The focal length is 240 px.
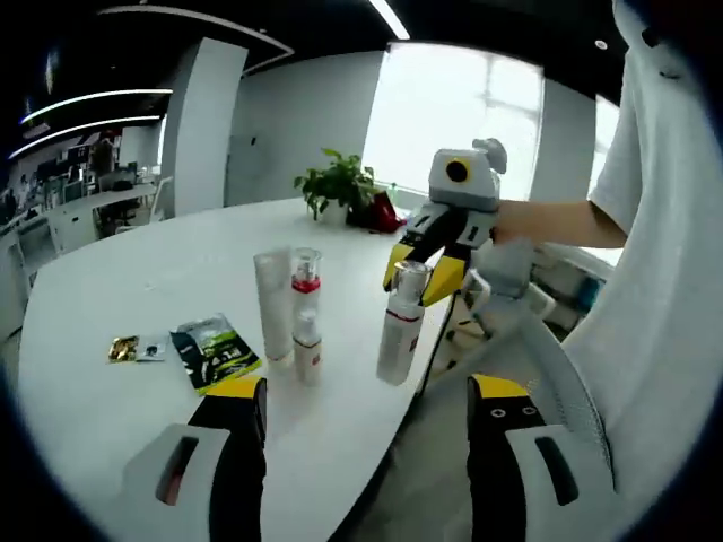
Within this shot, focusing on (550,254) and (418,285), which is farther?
(550,254)

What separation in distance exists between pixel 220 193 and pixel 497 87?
348.6cm

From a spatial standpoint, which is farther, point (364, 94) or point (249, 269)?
point (364, 94)

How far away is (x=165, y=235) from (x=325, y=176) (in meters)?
0.715

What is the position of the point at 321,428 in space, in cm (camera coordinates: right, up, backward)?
(-5.6, -19.4, -24.6)

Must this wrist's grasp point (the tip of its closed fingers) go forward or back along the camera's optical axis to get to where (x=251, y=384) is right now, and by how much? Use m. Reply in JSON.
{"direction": "back", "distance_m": 0.031}

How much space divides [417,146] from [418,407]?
8.034ft

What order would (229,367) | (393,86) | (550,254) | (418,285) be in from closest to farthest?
(418,285) < (229,367) < (550,254) < (393,86)

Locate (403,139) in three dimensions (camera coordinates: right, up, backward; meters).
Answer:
(0.393, 1.382, -2.229)

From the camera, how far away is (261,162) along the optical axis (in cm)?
288.8

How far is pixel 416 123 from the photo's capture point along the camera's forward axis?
2120 mm

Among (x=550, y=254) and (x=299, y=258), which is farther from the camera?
(x=550, y=254)

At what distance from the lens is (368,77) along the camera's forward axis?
207.3 cm

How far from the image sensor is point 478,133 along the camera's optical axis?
189.7cm

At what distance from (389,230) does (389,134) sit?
1.708m

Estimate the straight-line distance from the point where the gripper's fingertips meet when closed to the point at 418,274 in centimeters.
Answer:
8.9

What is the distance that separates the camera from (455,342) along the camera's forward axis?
5.044 ft

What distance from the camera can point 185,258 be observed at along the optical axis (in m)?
0.552

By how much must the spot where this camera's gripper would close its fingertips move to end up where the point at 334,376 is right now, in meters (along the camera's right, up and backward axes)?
(-0.044, -0.106, -0.206)

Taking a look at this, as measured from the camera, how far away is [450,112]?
1937 millimetres

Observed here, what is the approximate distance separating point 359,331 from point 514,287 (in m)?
1.471

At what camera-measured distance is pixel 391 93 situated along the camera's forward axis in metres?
2.098

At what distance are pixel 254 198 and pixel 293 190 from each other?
726mm

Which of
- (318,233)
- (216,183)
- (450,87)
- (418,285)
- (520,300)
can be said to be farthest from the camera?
(216,183)

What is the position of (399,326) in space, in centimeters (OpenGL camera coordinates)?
(2.8, -4.7, -19.6)

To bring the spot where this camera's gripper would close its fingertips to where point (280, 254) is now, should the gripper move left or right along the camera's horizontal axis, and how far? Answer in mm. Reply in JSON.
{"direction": "left", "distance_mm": 94}

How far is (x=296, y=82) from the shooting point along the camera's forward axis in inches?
92.47
